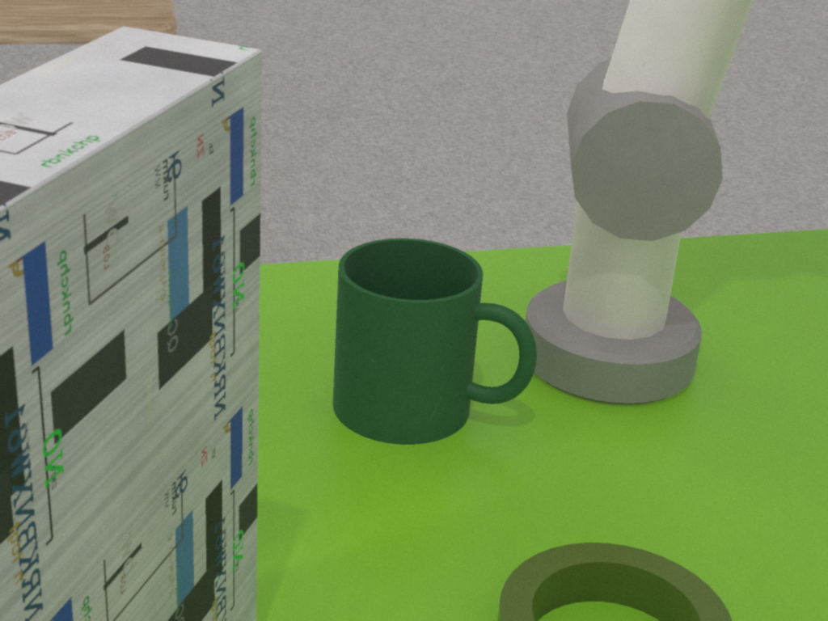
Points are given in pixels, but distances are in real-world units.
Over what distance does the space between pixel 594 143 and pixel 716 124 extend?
2.609 m

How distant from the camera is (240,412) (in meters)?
0.518

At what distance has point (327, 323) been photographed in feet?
2.842

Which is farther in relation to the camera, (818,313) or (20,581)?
(818,313)

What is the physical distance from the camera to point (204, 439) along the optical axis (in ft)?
1.606

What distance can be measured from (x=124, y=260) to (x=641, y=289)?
444 millimetres

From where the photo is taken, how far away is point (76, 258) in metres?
0.374

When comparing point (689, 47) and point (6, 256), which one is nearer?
point (6, 256)

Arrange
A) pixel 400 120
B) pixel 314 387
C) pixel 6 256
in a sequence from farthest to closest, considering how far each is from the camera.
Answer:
1. pixel 400 120
2. pixel 314 387
3. pixel 6 256

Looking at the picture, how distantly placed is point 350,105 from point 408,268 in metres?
2.448

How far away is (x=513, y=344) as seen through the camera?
85.6 cm

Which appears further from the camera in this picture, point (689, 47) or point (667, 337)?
point (667, 337)

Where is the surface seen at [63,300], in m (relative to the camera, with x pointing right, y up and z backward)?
(-0.099, 0.003, -0.372)

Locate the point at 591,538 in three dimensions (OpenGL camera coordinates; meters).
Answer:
(0.091, -0.117, -0.681)

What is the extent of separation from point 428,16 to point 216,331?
3.553m

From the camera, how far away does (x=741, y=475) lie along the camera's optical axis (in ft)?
2.428

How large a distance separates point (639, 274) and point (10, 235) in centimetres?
49.8

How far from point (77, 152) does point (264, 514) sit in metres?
0.346

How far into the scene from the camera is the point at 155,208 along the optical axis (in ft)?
1.357

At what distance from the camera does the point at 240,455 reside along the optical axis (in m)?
0.527

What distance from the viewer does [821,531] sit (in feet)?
2.292

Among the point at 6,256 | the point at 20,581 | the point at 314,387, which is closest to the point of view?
the point at 6,256

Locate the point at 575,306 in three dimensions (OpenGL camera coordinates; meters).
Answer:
(0.099, 0.003, -0.807)
